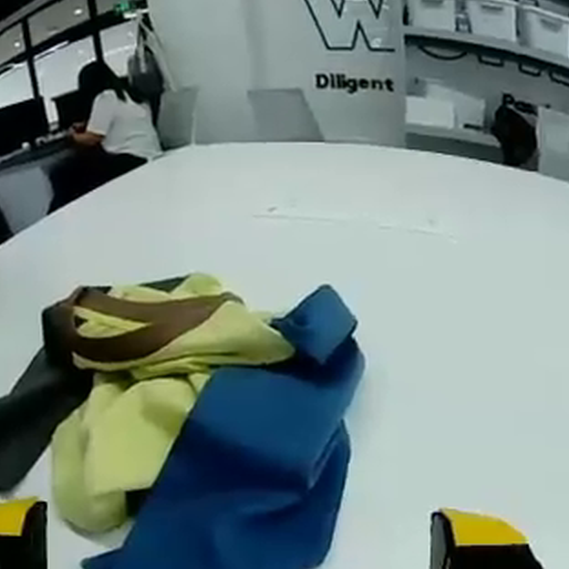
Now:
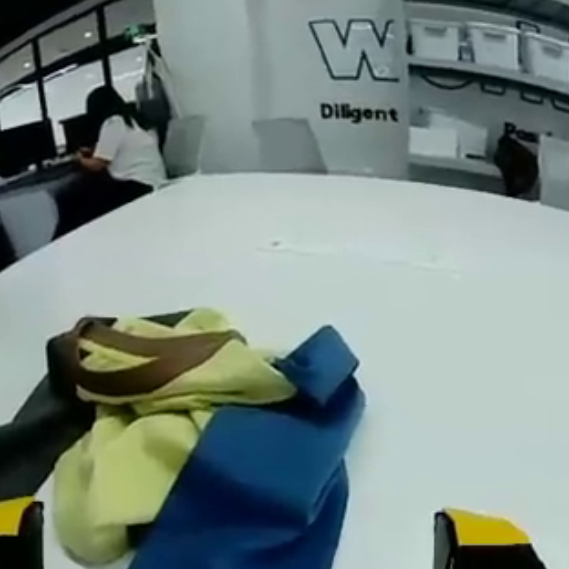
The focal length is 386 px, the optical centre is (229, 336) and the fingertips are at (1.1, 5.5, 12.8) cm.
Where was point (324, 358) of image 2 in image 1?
[323, 317]
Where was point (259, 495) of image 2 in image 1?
[258, 457]
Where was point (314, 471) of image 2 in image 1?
[314, 432]
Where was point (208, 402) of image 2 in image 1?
[206, 364]
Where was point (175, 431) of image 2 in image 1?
[173, 394]
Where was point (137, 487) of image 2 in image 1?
[135, 453]
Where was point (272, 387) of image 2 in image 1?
[270, 347]
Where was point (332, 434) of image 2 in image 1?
[332, 394]
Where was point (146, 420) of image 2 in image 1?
[144, 385]
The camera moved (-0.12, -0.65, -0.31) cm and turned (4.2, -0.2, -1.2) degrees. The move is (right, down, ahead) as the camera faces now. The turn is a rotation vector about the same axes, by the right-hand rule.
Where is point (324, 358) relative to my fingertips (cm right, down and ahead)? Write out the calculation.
Match in image 1: (323, 317)
Lens distortion: too large to triangulate
Estimated depth ~ 22.7 cm
Right of the camera = (x - centre x) * depth / focal length = (324 - 229) * 22.7 / 386 = 5.6 cm
Down from the camera = (y - centre y) * depth / focal length = (358 - 336) * 22.7 / 386 = 1.3 cm
Offset = (right, down, depth) - fingertips = (5.6, 1.3, 22.7) - (1.1, 5.5, 12.8) = (4.5, -4.2, 9.9) cm
Between the fingers? no
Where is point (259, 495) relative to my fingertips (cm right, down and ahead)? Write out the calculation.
Match in image 1: (258, 457)
Lens distortion: small
Corrected for the turn = (258, 457) rotated by (-4.2, 0.2, 1.2) degrees = (257, 490)
Disparity in y = 490 - 495 = -5 px, too small to triangulate
Estimated depth ~ 18.3 cm
Right of the camera ~ 1.5 cm
Down from the camera ~ 8.0 cm
Offset = (right, down, depth) - fingertips = (1.5, 8.0, 18.3) - (1.1, 5.5, 12.8) = (0.4, 2.5, 5.5) cm
Between the fingers? no
